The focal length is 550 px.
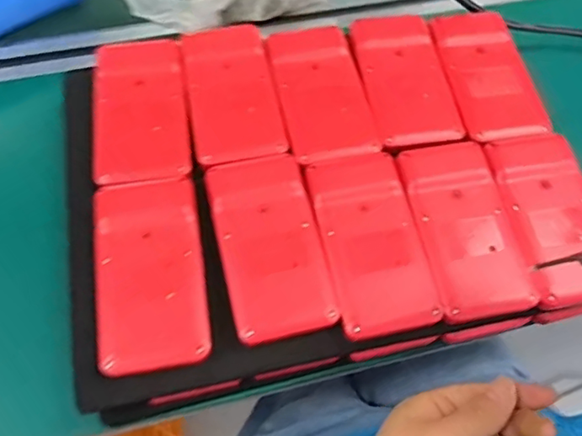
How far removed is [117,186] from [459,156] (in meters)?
0.231

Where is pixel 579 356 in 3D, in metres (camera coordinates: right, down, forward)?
(0.576, 0.276, 1.092)

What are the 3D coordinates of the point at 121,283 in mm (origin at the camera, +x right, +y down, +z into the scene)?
(-101, 39, 327)

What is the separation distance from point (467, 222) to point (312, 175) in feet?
0.345

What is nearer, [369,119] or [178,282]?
[178,282]

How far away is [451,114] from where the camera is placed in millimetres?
398

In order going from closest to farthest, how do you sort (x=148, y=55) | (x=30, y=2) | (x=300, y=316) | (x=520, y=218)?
(x=300, y=316) < (x=520, y=218) < (x=148, y=55) < (x=30, y=2)

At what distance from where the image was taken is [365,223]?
353mm

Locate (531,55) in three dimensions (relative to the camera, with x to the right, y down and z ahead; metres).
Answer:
(0.233, -0.158, 0.533)

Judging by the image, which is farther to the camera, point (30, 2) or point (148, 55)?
point (30, 2)

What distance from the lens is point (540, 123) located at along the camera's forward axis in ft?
1.308

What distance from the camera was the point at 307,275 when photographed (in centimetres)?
33.5

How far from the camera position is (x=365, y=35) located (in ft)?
1.405

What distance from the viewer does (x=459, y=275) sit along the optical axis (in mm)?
342

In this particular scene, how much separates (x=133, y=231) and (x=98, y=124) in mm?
90

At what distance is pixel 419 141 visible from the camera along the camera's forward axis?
384mm

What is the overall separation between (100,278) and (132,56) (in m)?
0.172

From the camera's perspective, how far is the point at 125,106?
386 millimetres

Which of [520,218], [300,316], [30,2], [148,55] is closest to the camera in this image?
[300,316]

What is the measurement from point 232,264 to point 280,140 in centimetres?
9.7

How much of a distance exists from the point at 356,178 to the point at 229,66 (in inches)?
5.00

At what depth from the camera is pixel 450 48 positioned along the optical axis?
16.74 inches
